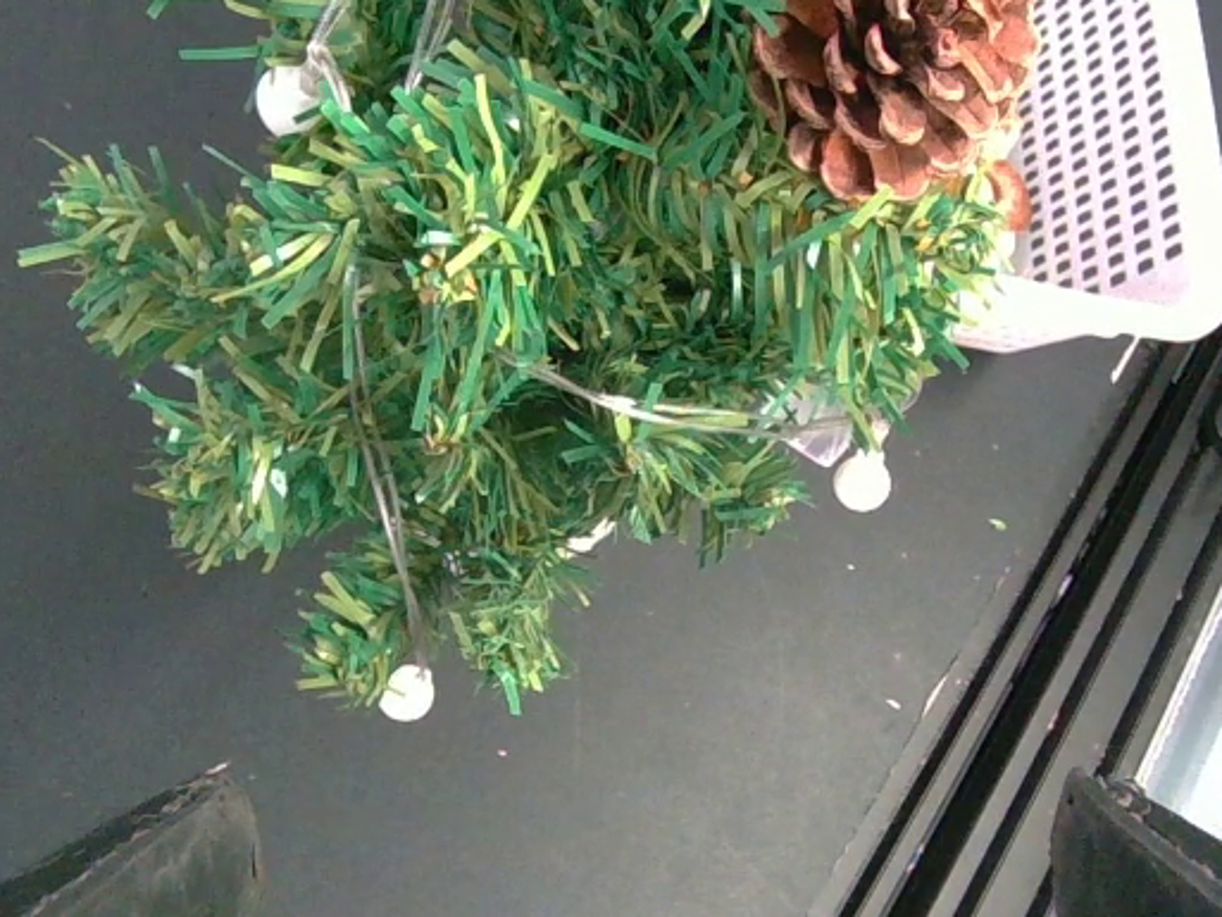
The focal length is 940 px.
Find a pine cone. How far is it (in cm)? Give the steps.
Location: (899, 58)
Edges: (758, 64), (1032, 64)
Span in pixels = 1032 - 758 = 274 px
Real span ≈ 3.9 cm
Distance = focal length × real span / span in pixels = 940 × 3.9 / 274 = 13.4 cm
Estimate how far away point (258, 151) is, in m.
0.404
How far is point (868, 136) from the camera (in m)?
0.133
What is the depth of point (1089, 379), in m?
0.491
